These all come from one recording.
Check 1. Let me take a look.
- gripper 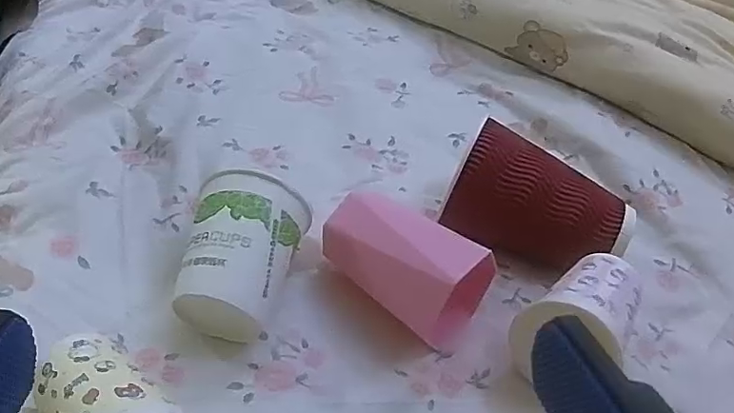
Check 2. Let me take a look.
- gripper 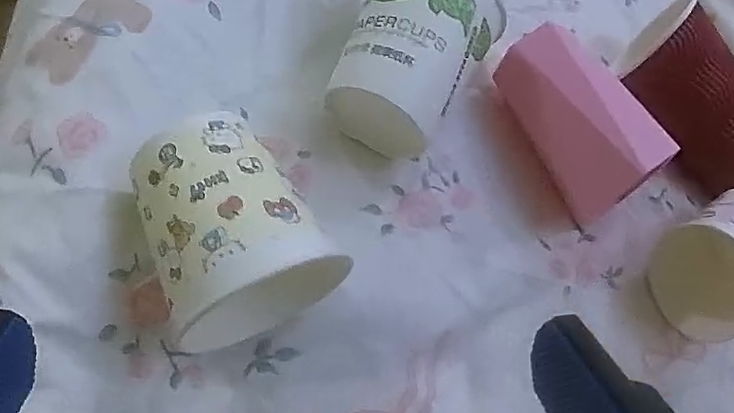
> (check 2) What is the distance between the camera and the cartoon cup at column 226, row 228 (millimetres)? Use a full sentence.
The camera is separated from the cartoon cup at column 226, row 228 by 182 millimeters.
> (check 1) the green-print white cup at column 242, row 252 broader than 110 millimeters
No.
